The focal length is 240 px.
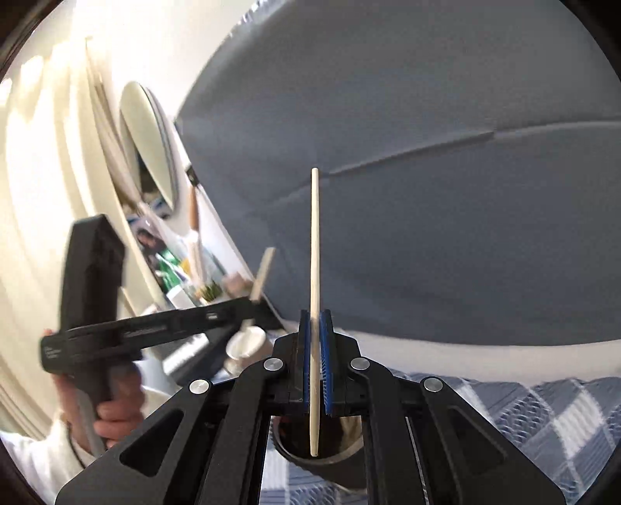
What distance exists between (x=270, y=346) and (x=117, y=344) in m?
0.44

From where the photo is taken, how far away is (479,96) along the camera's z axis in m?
0.14

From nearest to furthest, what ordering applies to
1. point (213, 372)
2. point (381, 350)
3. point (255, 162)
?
point (255, 162) < point (381, 350) < point (213, 372)

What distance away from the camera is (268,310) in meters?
0.68

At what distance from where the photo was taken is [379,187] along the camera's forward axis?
0.27m

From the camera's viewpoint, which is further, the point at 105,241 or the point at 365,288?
the point at 365,288

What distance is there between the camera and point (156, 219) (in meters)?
1.01

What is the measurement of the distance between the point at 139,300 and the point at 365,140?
117.1cm

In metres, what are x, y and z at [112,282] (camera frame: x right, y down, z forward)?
(-0.167, 0.020, 0.151)

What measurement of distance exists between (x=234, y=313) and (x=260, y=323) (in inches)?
19.59

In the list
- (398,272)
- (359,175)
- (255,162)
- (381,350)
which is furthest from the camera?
(381,350)

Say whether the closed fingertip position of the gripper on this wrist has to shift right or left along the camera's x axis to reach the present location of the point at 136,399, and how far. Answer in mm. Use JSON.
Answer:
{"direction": "left", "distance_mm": 132}

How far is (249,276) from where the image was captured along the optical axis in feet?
2.15

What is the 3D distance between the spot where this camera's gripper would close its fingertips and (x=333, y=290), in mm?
318

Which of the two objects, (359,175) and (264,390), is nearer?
(264,390)

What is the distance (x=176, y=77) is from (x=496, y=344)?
0.83m

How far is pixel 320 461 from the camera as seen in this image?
0.449ft

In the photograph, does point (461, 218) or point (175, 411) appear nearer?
point (175, 411)

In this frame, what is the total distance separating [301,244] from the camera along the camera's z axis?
42.3cm

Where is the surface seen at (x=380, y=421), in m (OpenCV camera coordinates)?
(0.019, 0.043, 0.051)

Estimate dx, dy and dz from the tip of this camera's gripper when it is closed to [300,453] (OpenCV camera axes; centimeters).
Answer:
(-1.0, 13.7, 3.1)

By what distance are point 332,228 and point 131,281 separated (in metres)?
1.06

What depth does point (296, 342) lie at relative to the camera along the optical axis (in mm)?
98

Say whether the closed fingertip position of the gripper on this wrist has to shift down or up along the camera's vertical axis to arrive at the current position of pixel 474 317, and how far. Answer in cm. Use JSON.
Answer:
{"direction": "down", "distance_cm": 4.9}

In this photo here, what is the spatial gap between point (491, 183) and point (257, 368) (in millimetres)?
252

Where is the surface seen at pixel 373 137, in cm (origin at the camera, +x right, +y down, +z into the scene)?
(7.1, -13.5, 23.6)

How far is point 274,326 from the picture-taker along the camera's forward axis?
2.245ft
